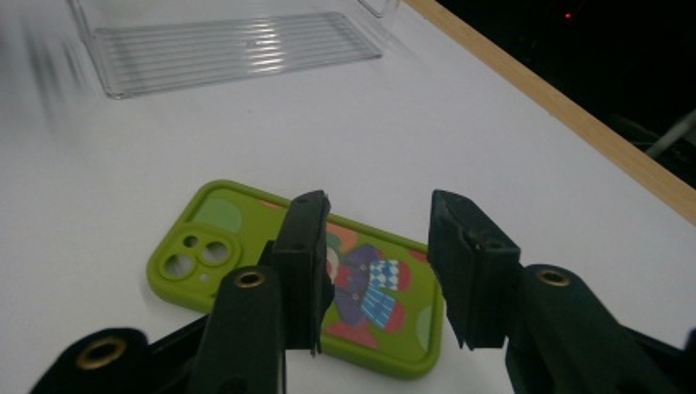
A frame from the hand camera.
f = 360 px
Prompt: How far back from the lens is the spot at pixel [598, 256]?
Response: 0.252 metres

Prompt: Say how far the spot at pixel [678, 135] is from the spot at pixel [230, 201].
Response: 1.634 metres

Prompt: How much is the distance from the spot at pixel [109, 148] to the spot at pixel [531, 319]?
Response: 0.250 metres

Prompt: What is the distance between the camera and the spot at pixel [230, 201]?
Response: 0.205 metres

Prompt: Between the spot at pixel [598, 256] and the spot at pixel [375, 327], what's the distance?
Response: 0.183 metres

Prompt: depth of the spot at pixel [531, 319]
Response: 0.063 metres

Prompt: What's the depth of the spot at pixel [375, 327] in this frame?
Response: 0.176 metres

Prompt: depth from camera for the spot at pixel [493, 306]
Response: 0.075 metres

